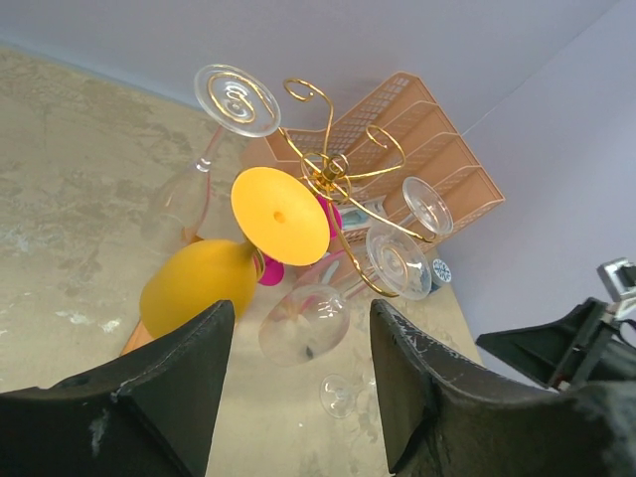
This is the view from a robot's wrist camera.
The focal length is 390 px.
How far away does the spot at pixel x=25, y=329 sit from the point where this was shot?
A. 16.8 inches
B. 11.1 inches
A.
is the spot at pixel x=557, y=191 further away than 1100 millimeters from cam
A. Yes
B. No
B.
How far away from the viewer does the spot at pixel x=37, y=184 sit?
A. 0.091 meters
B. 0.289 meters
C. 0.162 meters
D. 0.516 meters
D.
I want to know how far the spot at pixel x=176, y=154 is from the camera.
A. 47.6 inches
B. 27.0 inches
B.
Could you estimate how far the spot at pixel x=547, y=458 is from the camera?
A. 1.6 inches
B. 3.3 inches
A.
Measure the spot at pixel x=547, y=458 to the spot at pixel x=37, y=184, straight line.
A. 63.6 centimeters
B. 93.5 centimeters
A.
